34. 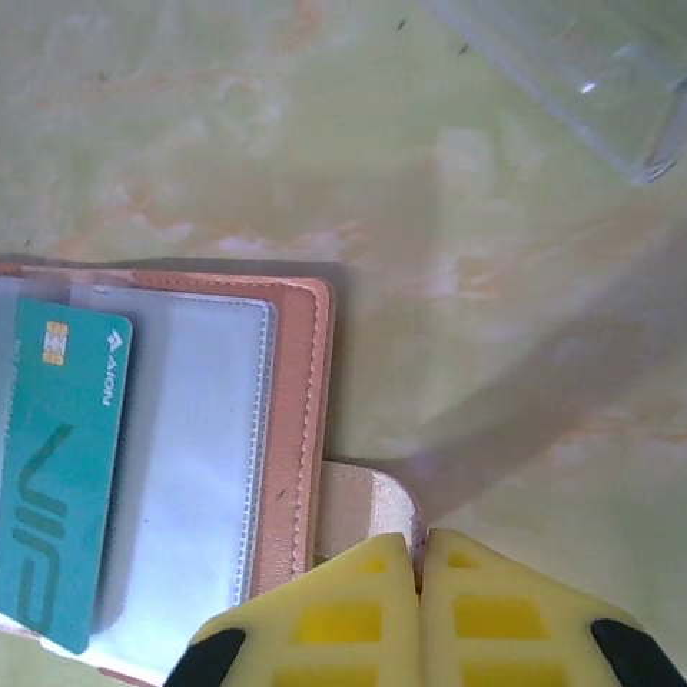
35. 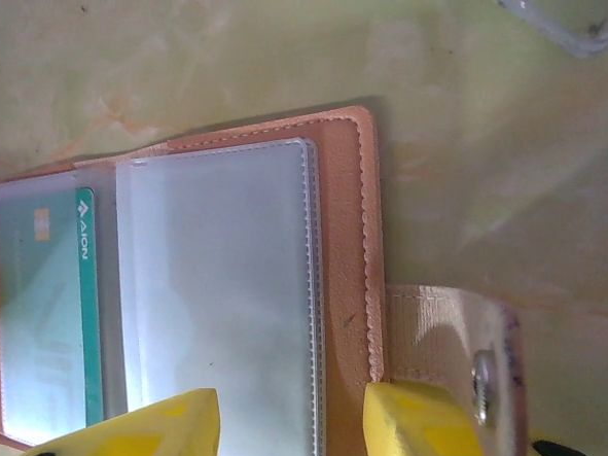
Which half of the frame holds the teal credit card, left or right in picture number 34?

left

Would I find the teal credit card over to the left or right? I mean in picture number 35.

left

